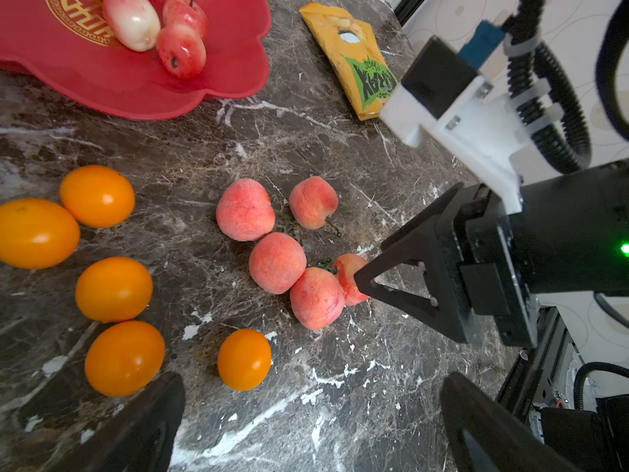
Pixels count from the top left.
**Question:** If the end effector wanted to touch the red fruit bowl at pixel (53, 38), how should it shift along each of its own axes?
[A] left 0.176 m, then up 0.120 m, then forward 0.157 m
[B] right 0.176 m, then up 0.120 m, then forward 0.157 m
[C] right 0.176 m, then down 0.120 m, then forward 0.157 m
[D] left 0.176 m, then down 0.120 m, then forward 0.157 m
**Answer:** A

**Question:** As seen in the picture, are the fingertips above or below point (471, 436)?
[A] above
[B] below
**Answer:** A

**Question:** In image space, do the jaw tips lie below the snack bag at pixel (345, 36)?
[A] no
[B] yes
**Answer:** B

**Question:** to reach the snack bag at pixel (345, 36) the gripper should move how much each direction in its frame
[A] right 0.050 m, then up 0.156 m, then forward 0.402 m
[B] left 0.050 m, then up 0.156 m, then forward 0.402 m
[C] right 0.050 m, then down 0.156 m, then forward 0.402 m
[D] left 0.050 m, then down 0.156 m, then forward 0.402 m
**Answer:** A

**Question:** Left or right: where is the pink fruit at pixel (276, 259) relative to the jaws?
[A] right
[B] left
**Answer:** B

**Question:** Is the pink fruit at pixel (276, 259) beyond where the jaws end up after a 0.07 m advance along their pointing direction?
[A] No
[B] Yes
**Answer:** B

